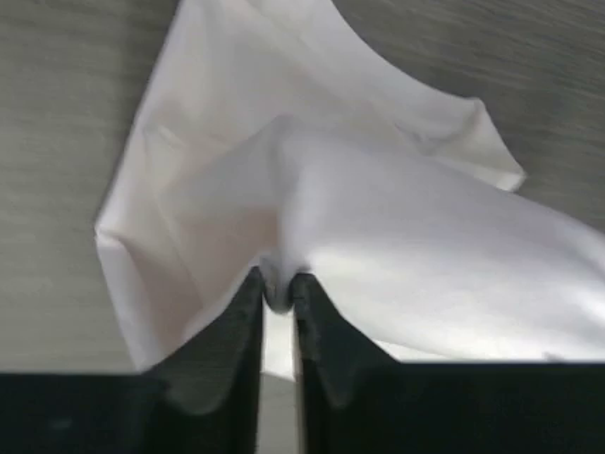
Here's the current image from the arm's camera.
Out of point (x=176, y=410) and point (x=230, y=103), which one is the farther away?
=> point (x=230, y=103)
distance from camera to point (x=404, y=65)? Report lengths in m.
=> 0.333
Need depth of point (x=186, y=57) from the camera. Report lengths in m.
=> 0.271
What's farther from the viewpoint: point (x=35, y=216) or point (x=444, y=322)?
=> point (x=35, y=216)
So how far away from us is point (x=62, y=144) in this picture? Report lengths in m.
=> 0.267
